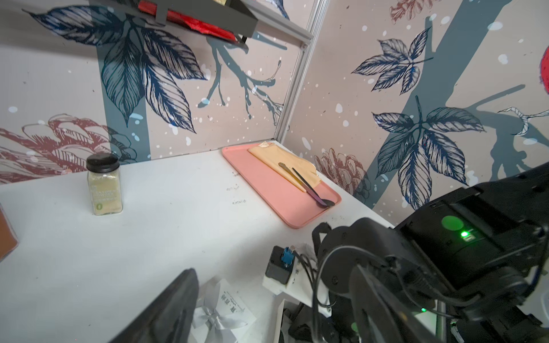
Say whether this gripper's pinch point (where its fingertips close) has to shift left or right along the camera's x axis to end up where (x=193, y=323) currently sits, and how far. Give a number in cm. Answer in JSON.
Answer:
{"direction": "left", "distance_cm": 10.2}

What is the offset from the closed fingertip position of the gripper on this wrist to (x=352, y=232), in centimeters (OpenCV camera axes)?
(7.6, 0.8, 9.1)

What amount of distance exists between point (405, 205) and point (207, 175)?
67.8 cm

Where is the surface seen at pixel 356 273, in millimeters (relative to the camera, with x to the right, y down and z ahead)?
(40, 47, 92)

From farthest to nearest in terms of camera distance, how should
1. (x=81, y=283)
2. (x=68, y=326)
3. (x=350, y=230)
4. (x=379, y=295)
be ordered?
1. (x=81, y=283)
2. (x=68, y=326)
3. (x=350, y=230)
4. (x=379, y=295)

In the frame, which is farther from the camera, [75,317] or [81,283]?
[81,283]

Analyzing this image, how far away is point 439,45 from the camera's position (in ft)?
1.765

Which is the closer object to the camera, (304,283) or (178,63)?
(304,283)

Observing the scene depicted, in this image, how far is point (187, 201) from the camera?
0.457 m

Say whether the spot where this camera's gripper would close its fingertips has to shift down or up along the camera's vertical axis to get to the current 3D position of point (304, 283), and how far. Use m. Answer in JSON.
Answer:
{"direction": "down", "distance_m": 0.086}

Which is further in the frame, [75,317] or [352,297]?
[75,317]

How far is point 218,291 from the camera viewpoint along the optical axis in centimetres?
28.4

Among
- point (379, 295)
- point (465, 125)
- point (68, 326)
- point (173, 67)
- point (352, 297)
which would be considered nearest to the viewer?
point (379, 295)

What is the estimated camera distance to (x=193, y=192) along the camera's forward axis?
0.486 m

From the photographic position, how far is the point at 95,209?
35.3 centimetres

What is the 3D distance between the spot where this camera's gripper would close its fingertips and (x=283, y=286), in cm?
17.4

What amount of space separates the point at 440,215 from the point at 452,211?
0.011 meters

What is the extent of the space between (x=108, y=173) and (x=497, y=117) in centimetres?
89.0

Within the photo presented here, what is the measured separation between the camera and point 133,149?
1.716ft

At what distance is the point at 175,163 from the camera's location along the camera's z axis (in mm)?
555

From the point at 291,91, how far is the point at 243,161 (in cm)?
41.1

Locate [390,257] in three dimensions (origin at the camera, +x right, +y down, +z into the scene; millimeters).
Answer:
(93, 67, 153)

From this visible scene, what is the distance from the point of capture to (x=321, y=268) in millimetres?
184

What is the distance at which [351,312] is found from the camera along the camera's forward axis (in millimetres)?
223

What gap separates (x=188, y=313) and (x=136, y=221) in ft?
1.216

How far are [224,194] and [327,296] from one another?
34.7cm

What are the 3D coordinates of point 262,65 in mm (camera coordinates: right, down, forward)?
(-39, -352, 707)
